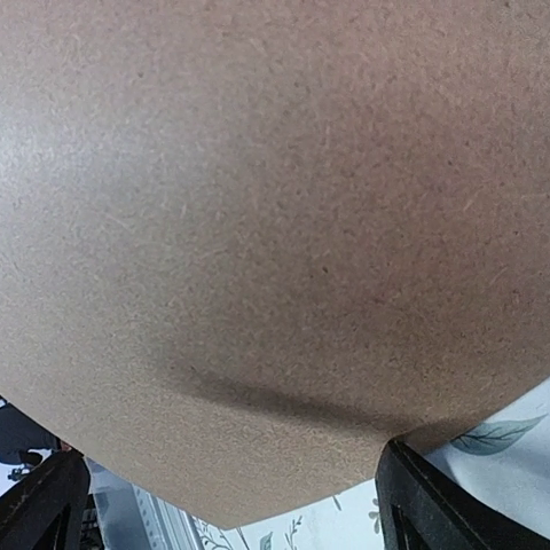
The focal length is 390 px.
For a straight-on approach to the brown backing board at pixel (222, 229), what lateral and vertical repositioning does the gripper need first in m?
0.002 m to the left, then 0.063 m up
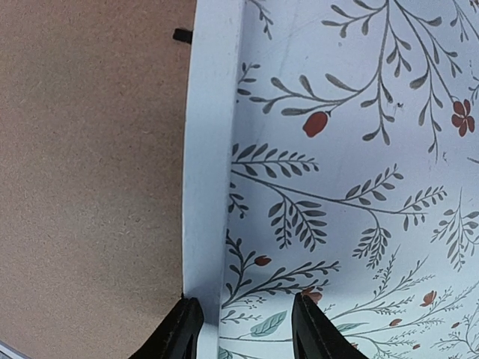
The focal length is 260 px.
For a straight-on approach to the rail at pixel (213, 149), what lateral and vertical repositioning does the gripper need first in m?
0.010 m to the left, then 0.061 m up
